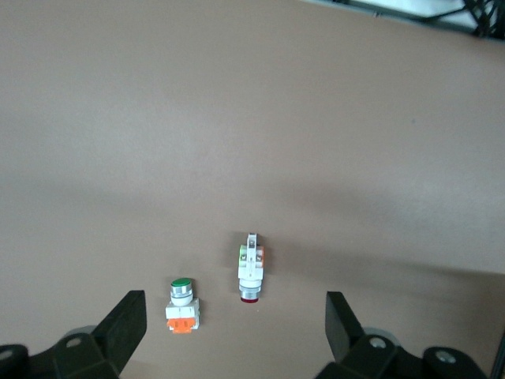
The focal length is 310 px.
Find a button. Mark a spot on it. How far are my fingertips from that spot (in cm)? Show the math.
Where the fingertips would meet: pixel (235, 308), depth ≈ 16.4 cm
Button: pixel (250, 268), depth ≈ 37.3 cm
Forward = object depth - fingertip depth = 37.3 - 16.4 = 20.9 cm
Right of the fingertips ≈ 0.5 cm
Down from the fingertips ≈ 2.9 cm
Straight-line distance = √(forward² + right² + down²) = √(20.9² + 0.5² + 2.9²) = 21.1 cm
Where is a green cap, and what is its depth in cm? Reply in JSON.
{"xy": [182, 309], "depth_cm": 38.7}
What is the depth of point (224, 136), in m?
0.40
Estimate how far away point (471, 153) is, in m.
0.39
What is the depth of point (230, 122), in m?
0.40
